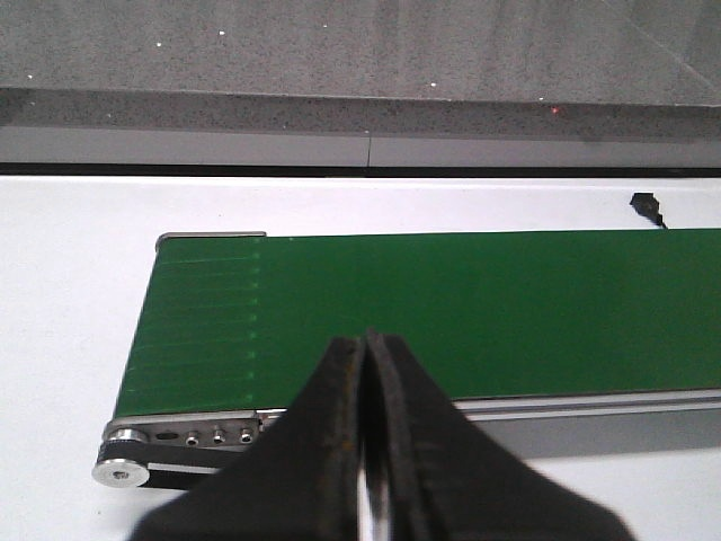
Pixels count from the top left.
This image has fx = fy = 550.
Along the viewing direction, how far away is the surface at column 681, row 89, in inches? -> About 24in
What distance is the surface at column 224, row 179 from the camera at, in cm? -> About 59cm
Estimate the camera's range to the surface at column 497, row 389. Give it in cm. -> About 33cm
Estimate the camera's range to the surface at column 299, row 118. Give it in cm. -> About 56cm
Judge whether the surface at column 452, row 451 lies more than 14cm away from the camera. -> No
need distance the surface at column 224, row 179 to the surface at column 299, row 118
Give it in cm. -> About 11cm
